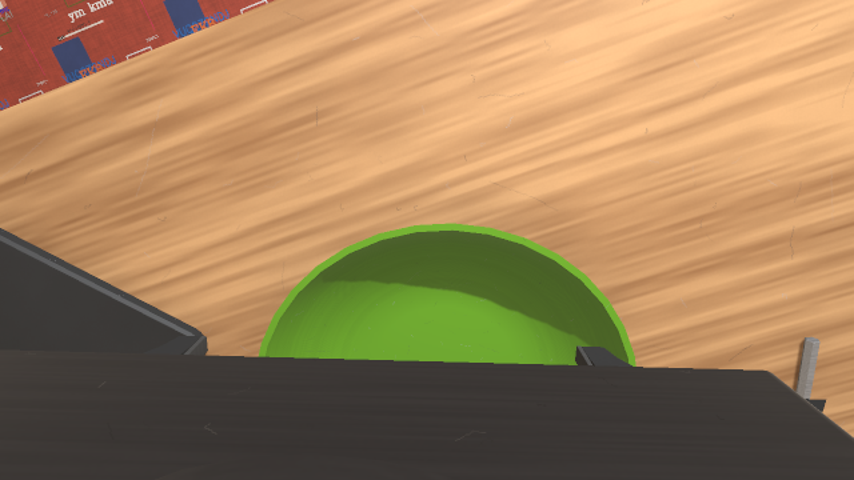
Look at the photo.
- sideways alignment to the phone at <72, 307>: 0.168 m left
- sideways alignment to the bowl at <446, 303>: 0.019 m right
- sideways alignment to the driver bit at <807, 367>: 0.204 m right
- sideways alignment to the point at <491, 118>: 0.038 m right
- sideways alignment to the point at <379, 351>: 0.016 m left
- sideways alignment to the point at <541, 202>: 0.063 m right
